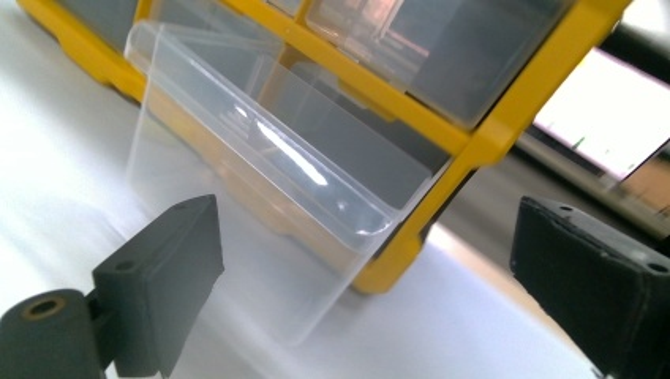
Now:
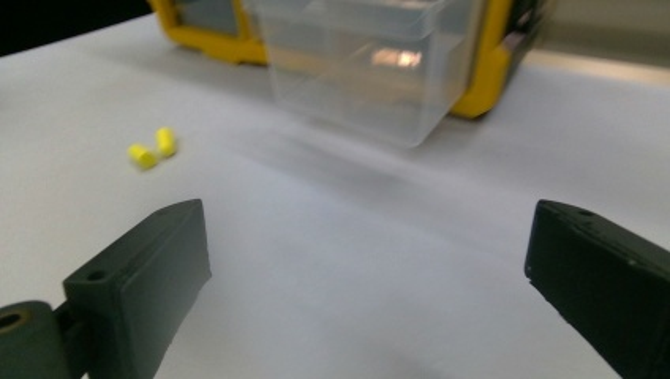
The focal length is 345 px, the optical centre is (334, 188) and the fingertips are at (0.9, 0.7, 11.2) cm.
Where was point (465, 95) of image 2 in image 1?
[367, 268]
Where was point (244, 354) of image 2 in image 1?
out of view
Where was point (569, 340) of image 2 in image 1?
out of view
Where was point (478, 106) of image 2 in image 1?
[373, 285]
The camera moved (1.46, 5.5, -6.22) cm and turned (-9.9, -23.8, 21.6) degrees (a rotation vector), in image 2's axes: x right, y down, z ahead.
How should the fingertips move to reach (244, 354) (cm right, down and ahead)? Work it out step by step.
Same point in image 1: out of view, so can't triangulate
Estimated depth ≈ 14.1 cm
Right of the camera = (x − centre x) × depth ÷ focal length = (244 − 334) × 14.1 ÷ 345 = -3.7 cm
Down from the camera = (y − centre y) × depth ÷ focal length = (354 − 188) × 14.1 ÷ 345 = 6.8 cm
Offset = (right, down, depth) − fingertips = (-3.7, 6.8, 14.1) − (0.9, 0.7, 11.2) = (-4.6, 6.1, 2.9) cm
Between the fingers? no
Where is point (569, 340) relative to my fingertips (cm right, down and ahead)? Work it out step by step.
Same point in image 1: out of view, so can't triangulate
Estimated depth ≈ 13.7 cm
Right of the camera ≈ 9.5 cm
Down from the camera ≈ 6.1 cm
Offset = (right, down, depth) − fingertips = (9.5, 6.1, 13.7) − (0.9, 0.7, 11.2) = (8.6, 5.4, 2.5) cm
Between the fingers? no
